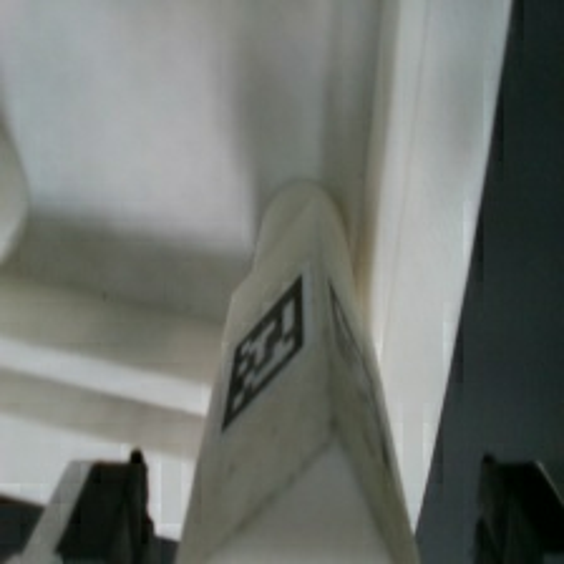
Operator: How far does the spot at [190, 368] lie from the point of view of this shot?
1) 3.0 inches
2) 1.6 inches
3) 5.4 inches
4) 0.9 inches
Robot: 3)
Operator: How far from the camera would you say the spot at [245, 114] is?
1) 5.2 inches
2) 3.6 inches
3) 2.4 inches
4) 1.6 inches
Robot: 1)
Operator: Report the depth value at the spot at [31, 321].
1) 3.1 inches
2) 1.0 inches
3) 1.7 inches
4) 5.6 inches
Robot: 4)
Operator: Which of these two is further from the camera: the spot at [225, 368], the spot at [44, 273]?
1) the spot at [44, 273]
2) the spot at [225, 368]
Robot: 1)
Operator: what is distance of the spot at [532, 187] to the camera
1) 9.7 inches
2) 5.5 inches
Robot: 2)
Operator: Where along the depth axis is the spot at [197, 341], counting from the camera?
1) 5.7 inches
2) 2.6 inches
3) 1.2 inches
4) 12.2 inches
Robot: 1)
